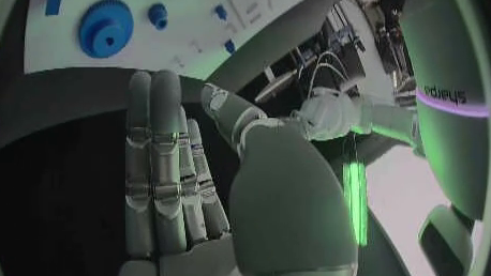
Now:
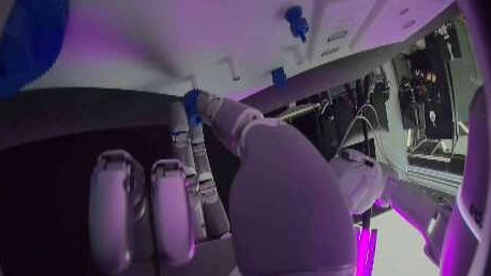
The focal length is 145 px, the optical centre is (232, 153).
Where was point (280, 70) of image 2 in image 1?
[230, 42]
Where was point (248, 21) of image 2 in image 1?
[198, 22]
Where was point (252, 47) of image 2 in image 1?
[205, 33]
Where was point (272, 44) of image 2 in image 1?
[216, 28]
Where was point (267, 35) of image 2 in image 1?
[211, 24]
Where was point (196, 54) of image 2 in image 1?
[177, 44]
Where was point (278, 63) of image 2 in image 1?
[227, 38]
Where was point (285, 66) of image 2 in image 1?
[233, 39]
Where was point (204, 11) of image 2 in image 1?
[178, 24]
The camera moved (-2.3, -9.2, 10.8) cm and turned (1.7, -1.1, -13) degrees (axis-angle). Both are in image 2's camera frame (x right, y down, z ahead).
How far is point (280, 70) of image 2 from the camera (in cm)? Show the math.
In image 1: (230, 42)
Lens distortion: too large to triangulate
Depth by eye: about 19.0 cm
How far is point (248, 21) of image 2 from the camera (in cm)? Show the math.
In image 1: (198, 22)
Lens distortion: too large to triangulate
Depth by eye: about 9.1 cm
